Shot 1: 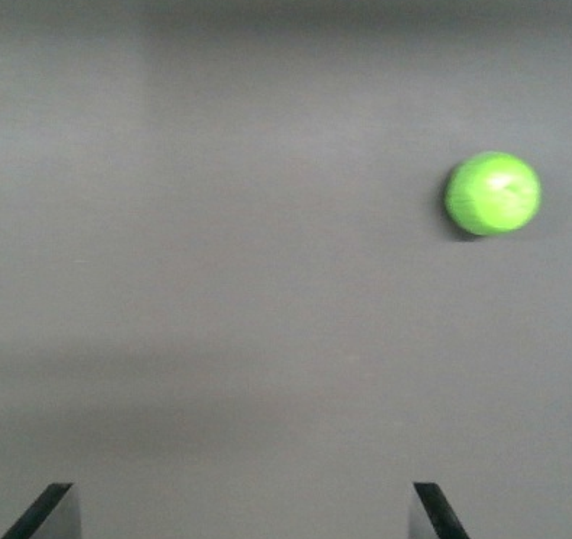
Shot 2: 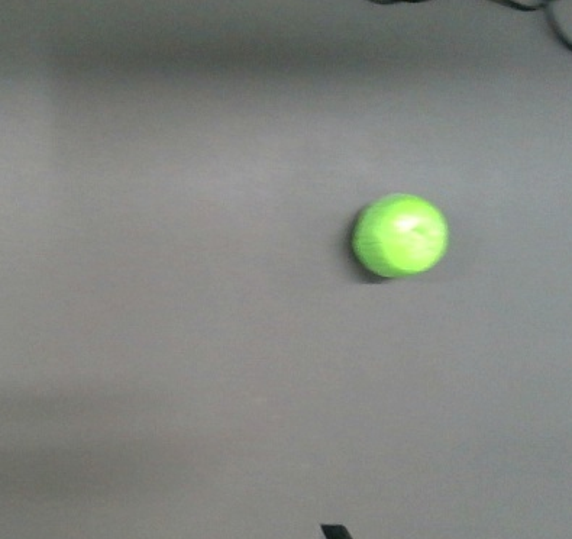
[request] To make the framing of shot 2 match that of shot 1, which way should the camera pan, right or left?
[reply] Left
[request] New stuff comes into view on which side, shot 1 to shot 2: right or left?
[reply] Right
